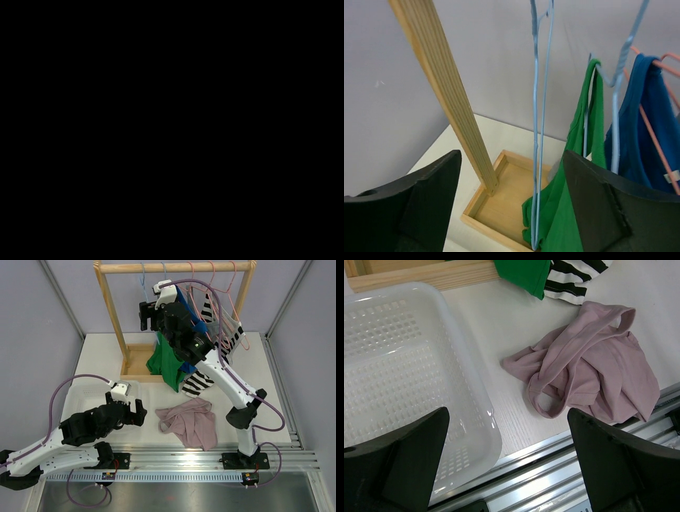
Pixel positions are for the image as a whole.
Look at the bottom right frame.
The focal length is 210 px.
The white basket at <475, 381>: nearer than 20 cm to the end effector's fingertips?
Yes
